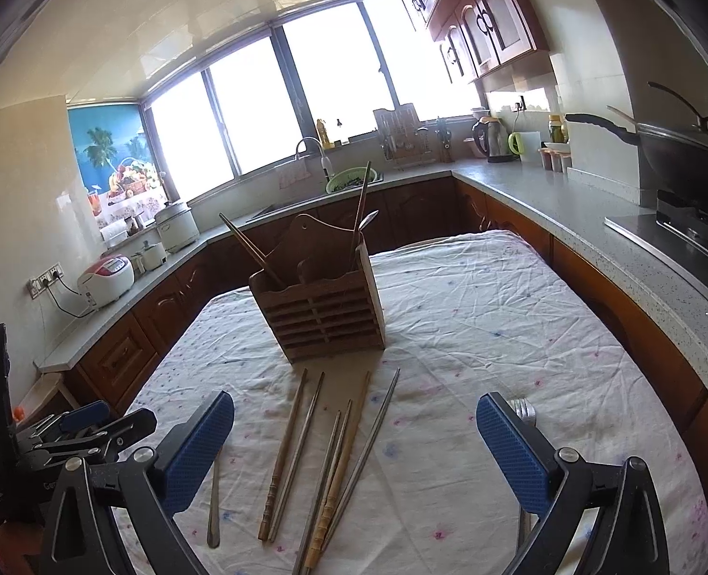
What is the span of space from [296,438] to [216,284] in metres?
1.559

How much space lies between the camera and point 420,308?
1.434ft

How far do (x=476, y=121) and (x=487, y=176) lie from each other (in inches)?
41.12

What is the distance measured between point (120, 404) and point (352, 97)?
226.5cm

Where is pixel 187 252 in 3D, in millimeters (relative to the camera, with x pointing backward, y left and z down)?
(-1459, 940, -213)

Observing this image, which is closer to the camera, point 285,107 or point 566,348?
point 566,348

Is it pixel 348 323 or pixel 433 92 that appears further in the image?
pixel 433 92

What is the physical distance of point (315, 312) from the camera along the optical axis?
362 mm

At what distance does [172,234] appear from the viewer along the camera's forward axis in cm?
159.5

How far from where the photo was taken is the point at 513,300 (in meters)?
0.381

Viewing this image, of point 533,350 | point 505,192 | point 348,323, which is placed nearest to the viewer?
point 533,350

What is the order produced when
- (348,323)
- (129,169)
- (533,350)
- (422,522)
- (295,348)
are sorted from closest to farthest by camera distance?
1. (422,522)
2. (533,350)
3. (348,323)
4. (295,348)
5. (129,169)

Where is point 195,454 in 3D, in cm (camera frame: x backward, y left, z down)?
(-7.1, 5.0, 5.2)

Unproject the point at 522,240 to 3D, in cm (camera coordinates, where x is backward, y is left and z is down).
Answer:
(-56.3, -37.1, -11.0)

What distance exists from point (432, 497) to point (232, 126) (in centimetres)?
251.6

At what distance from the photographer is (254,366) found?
420 millimetres

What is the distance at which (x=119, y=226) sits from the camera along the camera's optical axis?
1458 mm

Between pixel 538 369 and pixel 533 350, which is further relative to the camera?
pixel 533 350

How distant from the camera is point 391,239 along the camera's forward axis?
1510 millimetres

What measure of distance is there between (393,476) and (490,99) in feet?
7.455

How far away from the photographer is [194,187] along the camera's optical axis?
217.8cm

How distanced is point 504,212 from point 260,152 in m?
1.923

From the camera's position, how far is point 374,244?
1.531 metres
